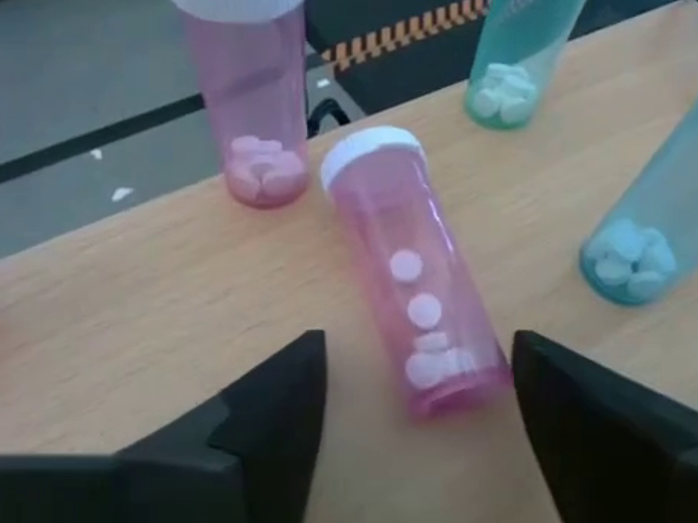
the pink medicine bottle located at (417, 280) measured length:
7 cm.
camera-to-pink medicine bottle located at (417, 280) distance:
11 cm.
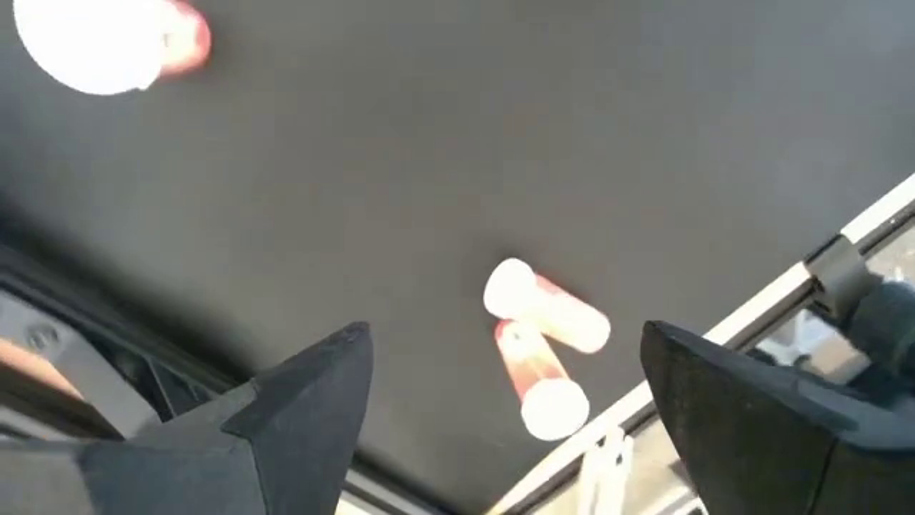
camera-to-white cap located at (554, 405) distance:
19 cm.
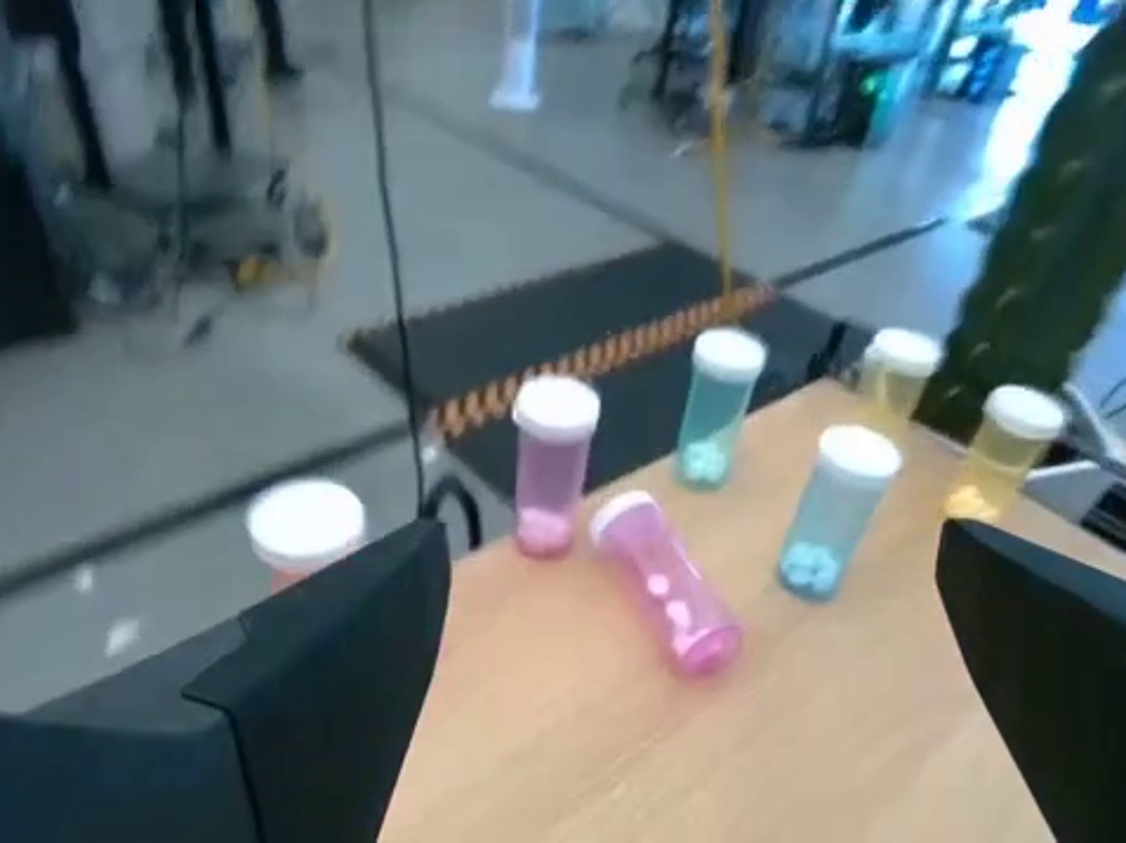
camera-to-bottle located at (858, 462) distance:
24 cm.
